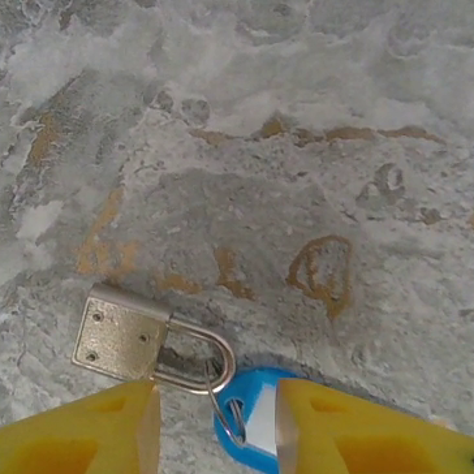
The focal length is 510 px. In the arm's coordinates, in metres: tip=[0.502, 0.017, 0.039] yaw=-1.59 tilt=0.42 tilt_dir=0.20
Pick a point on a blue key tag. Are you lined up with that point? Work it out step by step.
Blue key tag: pixel (246, 401)
Where the gripper would land: (222, 379)
Gap right in the picture ≈ 0.005 m
Gap up in the picture ≈ -0.004 m
Picture right, in the arm's axes = (cos(yaw), sin(yaw)) = (cos(-1.59), sin(-1.59)) = (-0.019, -1.000)
Picture up, in the arm's axes = (-sin(yaw), cos(yaw)) = (1.000, -0.019)
Move = gap right × picture right + gap up × picture up = 0.005 × (-0.019, -1.000) + (-0.004) × (1.000, -0.019) = (-0.004, -0.005) m
New position = tip + move = (0.502, 0.017) + (-0.004, -0.005) = (0.498, 0.012) m
Length of the move = √((-0.004)² + (-0.005)²) = 0.006 m
Lined up (within 0.02 m)? 0.006 < 0.02, so yes
